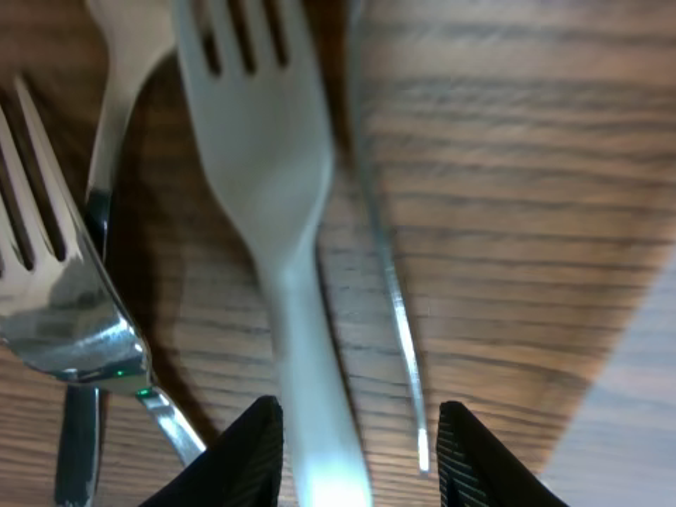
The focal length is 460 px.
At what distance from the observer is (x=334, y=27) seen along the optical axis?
8.6 centimetres

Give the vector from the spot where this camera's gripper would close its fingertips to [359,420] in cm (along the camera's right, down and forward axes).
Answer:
(0.2, 1.4, 3.7)

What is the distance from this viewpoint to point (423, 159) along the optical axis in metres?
0.098

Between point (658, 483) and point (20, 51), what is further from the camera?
point (658, 483)

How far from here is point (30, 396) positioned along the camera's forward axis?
0.406ft

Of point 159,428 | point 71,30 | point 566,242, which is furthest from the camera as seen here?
point 159,428

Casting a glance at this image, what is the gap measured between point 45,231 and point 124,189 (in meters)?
0.017

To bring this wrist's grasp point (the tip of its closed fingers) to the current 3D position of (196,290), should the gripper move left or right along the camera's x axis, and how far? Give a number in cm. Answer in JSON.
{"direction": "left", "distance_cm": 3.8}

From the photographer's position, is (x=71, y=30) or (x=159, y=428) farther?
(x=159, y=428)

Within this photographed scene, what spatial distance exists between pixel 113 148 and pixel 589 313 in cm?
12.0

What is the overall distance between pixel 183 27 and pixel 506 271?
87mm

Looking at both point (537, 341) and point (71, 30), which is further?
point (537, 341)

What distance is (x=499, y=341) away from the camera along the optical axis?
121mm

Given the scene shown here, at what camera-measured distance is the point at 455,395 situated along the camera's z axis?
0.129 m

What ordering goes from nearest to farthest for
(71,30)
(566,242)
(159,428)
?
1. (71,30)
2. (566,242)
3. (159,428)

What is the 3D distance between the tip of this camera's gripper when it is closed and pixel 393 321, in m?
0.029

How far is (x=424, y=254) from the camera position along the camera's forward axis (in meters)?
0.108

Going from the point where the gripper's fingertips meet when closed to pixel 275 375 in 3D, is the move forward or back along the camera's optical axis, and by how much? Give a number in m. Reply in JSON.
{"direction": "forward", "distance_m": 0.028}

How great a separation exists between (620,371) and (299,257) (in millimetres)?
98

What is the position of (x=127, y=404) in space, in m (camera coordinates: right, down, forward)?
(-0.057, 0.041, 0.126)

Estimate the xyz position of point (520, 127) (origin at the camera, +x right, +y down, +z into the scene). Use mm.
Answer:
(39, -27, 95)

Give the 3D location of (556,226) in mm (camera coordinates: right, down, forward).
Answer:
(52, -6, 105)

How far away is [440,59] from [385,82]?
0.012m

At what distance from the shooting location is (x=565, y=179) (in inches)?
3.94

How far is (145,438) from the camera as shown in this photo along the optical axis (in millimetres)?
132

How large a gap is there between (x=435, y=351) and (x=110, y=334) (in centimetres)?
7.8

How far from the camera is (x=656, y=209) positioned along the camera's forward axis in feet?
0.341
